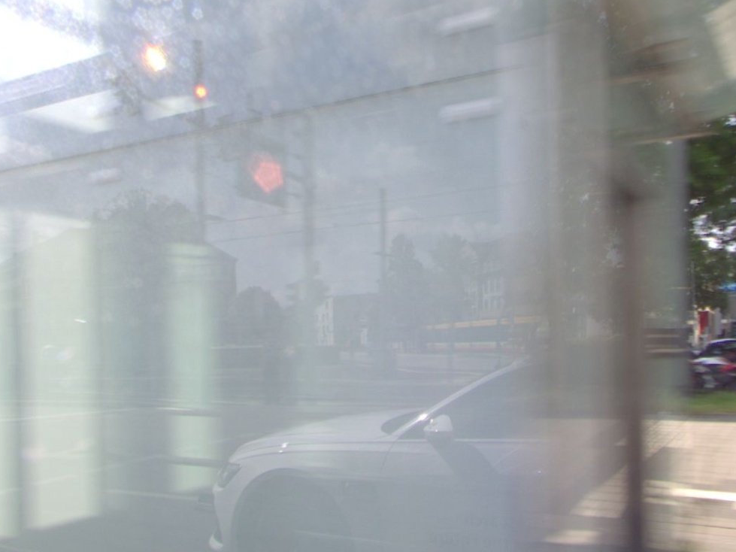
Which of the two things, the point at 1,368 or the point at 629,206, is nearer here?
the point at 1,368

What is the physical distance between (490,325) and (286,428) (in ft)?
2.54

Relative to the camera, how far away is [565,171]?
2.25 m

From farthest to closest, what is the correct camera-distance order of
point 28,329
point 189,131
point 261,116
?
point 28,329 > point 189,131 > point 261,116

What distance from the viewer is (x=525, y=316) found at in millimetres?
2038

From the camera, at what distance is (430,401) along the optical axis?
2.19 m

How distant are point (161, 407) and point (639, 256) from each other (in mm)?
2432

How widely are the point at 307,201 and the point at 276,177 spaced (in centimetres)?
15

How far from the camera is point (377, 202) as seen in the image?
2.32 meters

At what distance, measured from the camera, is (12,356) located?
3.18 m

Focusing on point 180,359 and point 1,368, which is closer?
point 180,359

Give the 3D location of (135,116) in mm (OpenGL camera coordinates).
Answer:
(-859, 564, -2859)

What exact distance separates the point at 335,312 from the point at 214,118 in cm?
82

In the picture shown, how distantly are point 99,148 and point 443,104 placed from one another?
145 centimetres

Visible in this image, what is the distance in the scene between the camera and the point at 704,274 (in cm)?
6606

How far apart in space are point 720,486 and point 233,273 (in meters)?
6.16

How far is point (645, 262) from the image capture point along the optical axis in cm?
369

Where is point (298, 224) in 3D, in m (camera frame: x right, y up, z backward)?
(-0.22, 0.16, -2.46)

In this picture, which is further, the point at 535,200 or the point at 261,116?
the point at 261,116

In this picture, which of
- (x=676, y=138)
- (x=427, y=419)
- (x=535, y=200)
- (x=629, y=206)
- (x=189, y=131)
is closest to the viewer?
(x=535, y=200)

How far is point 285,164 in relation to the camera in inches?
98.1

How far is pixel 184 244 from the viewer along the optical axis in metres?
2.70

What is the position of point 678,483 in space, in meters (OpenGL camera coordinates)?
(3.12, -2.00, -7.12)
